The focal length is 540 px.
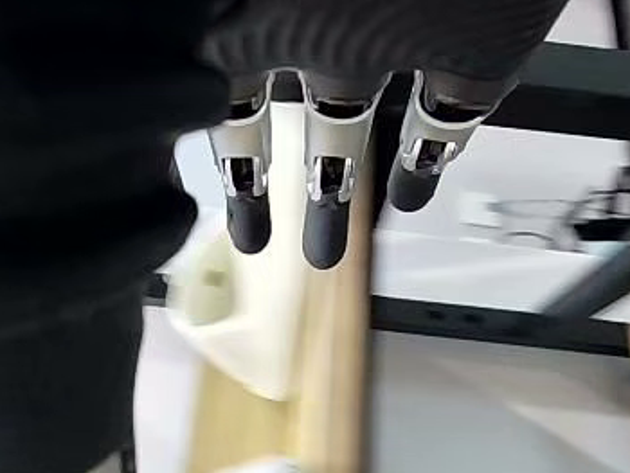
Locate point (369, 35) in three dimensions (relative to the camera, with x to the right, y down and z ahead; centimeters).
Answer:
(0.7, -2.4, 6.8)

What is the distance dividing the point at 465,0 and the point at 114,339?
56mm

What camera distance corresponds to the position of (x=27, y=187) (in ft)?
0.153

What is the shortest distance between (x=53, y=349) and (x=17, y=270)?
0.41 inches

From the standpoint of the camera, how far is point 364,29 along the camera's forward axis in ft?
0.220

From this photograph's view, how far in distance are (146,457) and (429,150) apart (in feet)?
1.345

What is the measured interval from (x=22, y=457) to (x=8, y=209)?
2.8 centimetres

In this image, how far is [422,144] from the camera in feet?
0.487

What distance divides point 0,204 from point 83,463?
34 mm

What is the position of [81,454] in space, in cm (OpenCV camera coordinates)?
(-2.7, 2.6, 6.1)

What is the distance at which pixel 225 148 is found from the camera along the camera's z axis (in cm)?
13.4

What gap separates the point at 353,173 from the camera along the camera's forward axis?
15.4cm

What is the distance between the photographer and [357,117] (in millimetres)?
136

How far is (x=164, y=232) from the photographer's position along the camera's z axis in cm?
5.9

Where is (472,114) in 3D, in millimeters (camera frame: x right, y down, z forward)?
(35, -27, 127)

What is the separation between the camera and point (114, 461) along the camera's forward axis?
6.6 centimetres

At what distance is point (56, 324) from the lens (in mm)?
53
